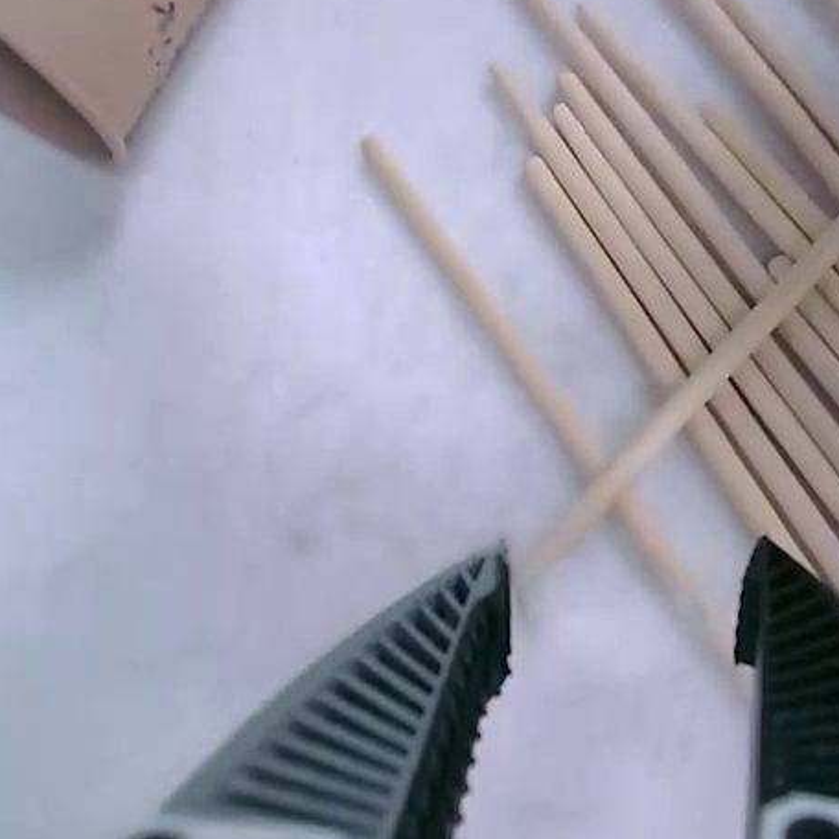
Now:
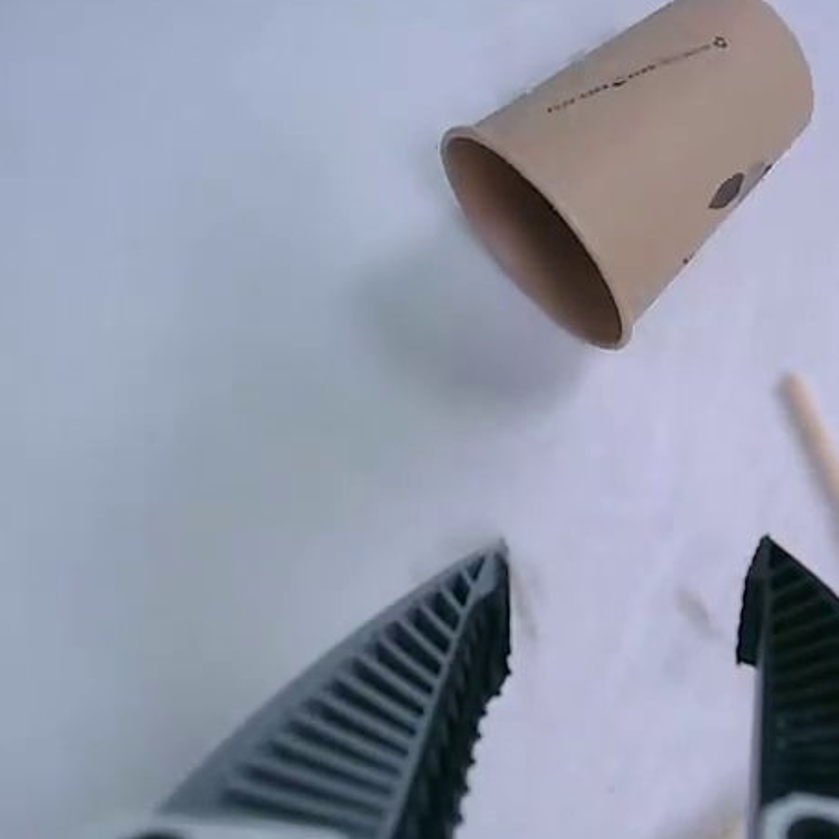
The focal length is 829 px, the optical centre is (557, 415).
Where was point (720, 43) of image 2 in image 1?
out of view
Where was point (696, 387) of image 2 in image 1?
[266, 186]
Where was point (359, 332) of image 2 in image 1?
out of view
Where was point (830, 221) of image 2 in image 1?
out of view
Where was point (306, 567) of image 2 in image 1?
out of view
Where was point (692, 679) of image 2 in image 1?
[325, 535]
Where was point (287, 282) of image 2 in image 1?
out of view
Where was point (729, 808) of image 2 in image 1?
hidden
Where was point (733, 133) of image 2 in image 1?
out of view
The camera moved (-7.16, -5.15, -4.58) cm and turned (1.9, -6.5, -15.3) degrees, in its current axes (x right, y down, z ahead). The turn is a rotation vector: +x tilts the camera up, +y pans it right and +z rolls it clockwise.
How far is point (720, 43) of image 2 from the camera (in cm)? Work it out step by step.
Same point in image 1: out of view, so can't triangulate
Depth: about 21.8 cm
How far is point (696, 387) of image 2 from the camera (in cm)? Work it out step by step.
Same point in image 1: (266, 186)
Lens distortion: small
Corrected for the turn = (266, 186) rotated by (-1.9, 6.5, 15.3) degrees = (433, 167)
Parallax in x = 433 - 696 = -263 px
Pixels from centre = 433 - 557 = -124 px
Depth = (focal length * move right - pixels from centre * move ahead) / parallax = (829 * (-7.16) - (-124) * (-4.58)) / (-263) = (-5935.64 - 567.92) / (-263) = -6503.56 / (-263) = 24.7 cm
